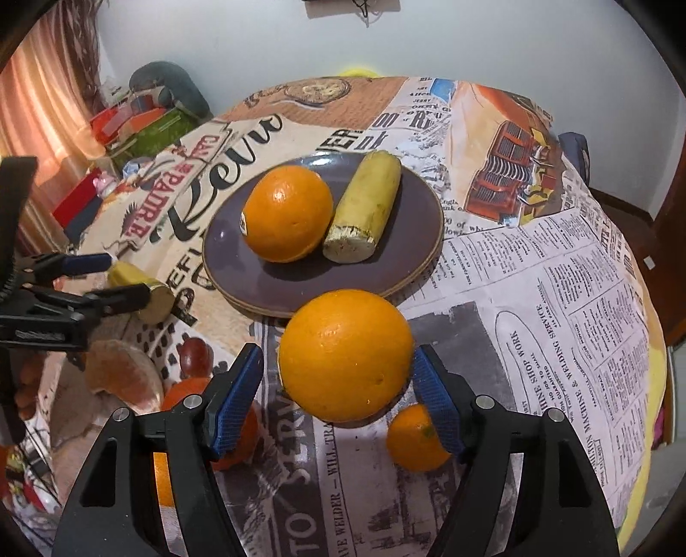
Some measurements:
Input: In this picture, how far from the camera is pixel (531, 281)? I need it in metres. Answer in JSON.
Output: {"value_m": 0.153}
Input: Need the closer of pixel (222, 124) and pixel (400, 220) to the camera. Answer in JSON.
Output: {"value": "pixel (400, 220)"}
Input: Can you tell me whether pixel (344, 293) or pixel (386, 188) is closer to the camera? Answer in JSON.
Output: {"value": "pixel (344, 293)"}
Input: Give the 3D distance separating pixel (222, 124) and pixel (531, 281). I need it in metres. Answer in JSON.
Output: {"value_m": 0.535}
